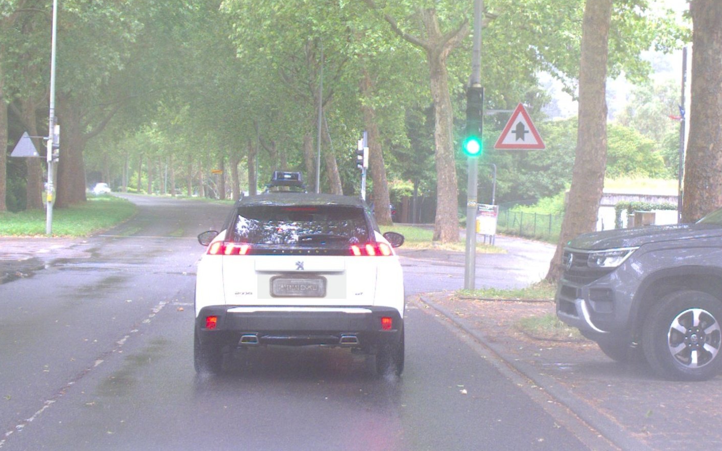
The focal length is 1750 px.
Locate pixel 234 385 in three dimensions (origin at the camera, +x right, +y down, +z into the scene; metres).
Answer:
(-1.01, 1.27, 13.97)

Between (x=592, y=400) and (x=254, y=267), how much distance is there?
286cm

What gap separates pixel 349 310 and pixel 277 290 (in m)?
0.60

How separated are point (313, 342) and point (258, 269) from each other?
727 millimetres

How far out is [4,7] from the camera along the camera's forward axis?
196 ft

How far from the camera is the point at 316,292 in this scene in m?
13.9

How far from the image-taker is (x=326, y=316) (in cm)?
1378

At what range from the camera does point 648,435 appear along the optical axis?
11.3m

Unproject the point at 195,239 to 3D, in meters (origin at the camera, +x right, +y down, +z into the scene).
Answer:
(-1.31, 0.11, 13.84)

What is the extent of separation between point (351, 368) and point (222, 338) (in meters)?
1.05

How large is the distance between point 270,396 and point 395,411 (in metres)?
0.99

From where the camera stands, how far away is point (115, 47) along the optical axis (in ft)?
189

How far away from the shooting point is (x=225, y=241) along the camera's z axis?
14.4 meters

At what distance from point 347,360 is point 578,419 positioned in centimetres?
240

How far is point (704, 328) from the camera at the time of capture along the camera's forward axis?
14.7 m

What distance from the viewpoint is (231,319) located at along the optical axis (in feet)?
45.5

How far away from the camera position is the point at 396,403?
45.5 ft

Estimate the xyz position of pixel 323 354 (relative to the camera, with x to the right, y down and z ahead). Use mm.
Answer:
(-300, 1035, 14128)
